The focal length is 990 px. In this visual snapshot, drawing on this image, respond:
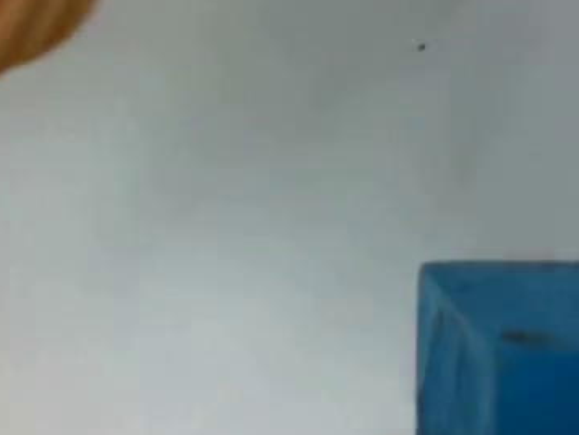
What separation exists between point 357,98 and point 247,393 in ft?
0.192

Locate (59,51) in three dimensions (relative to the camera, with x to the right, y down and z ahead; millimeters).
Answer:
(-39, -28, 168)

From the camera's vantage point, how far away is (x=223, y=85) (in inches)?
6.69

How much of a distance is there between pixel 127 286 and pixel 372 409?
51 mm

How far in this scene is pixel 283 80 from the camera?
0.169 metres

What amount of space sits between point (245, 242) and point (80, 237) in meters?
0.030

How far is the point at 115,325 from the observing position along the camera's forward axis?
0.181 m

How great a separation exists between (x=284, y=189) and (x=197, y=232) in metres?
0.018

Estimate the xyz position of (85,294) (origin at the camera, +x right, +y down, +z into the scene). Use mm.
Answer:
(-37, 14, 180)

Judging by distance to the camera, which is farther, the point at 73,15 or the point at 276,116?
the point at 276,116

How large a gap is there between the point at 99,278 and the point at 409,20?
0.233 feet

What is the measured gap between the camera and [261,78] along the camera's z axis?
0.169 m

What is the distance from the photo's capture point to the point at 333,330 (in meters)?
0.181

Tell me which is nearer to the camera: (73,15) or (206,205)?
(73,15)

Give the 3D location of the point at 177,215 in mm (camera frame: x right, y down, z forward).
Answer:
(-20, 0, 176)

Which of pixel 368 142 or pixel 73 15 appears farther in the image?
pixel 368 142

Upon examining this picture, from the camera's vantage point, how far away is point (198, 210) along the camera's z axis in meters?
0.175

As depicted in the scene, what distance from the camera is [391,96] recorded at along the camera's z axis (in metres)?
0.170

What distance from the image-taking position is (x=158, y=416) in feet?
0.608

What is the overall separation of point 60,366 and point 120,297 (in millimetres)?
18

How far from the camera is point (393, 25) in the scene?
0.548 feet
